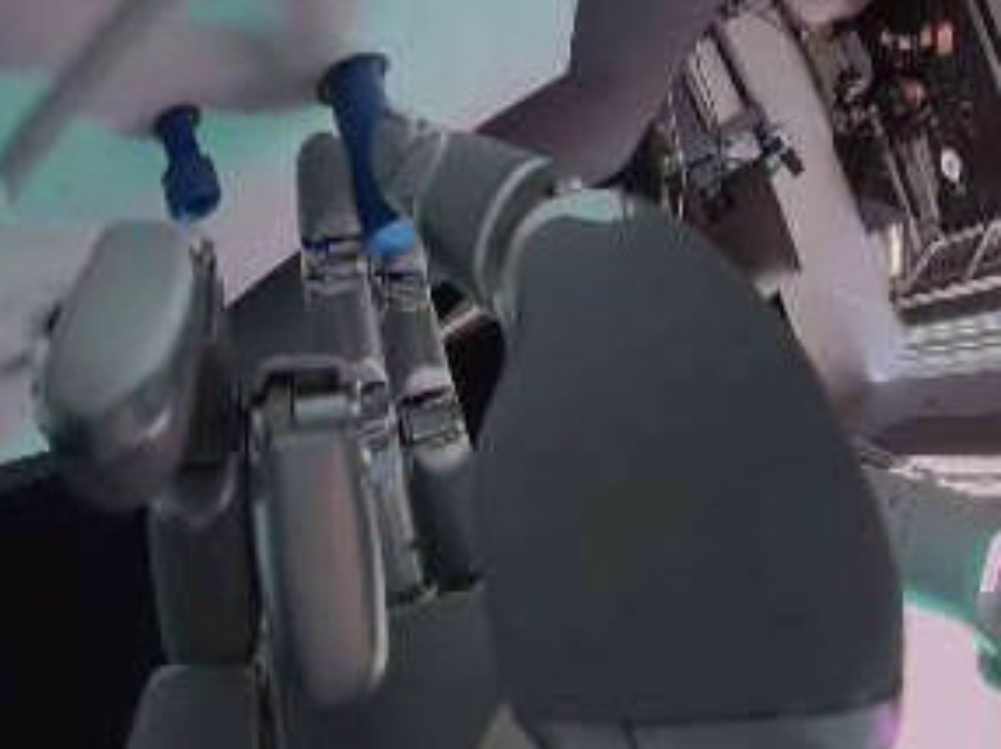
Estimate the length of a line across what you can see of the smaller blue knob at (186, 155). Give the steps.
Physical span ≈ 2.3 cm
Edges: (180, 106), (195, 217)
Apparent span = √((195 - 180)² + (217 - 106)²) = 112 px
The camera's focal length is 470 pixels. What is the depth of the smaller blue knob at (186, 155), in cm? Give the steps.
Depth = focal length × physical span / apparent span = 470 × 2.3 / 112 = 9.7 cm
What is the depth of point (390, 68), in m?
0.139
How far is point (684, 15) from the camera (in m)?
0.251
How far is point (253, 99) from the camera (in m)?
0.110
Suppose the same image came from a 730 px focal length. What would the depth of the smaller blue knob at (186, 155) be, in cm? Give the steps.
Depth = focal length × physical span / apparent span = 730 × 2.3 / 112 = 15.0 cm
